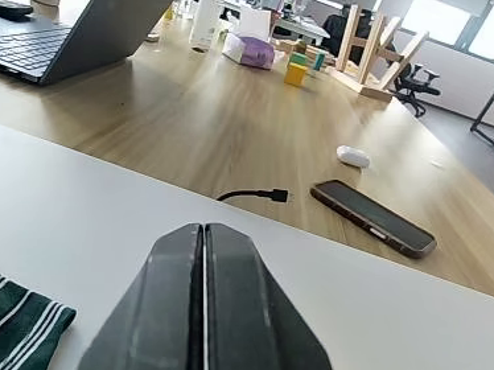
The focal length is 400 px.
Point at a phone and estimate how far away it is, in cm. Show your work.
Location: (407, 238)
Opposite edges: (317, 185), (429, 251)
Span in the image = sqrt((429 - 317)**2 + (251 - 185)**2) = 130 px
True span ~ 14.5 cm
Distance = focal length * true span / span in the image = 400 * 14.5 / 130 = 44.6 cm
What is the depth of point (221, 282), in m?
0.070
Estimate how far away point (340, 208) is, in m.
0.479
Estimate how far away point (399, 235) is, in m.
0.454
